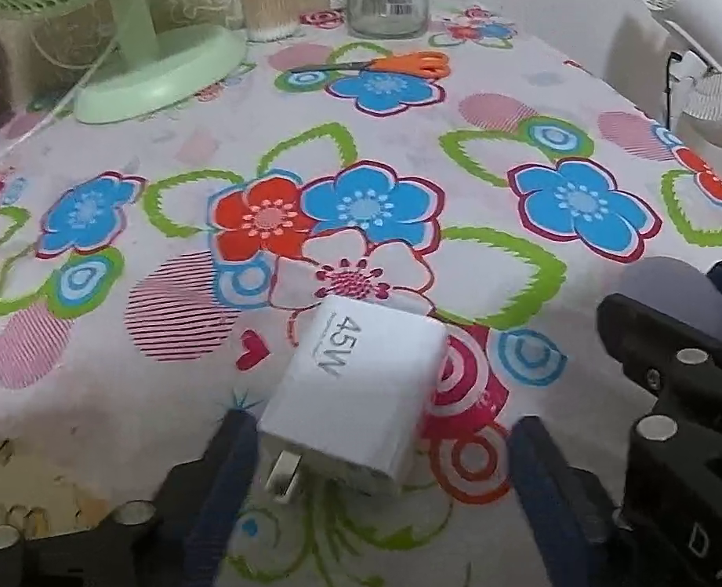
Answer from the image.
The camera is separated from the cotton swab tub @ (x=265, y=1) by 39.6cm.
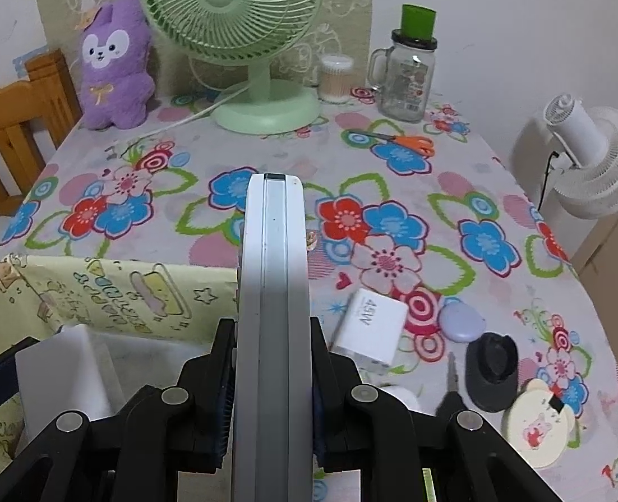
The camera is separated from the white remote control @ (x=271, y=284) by 9.9cm.
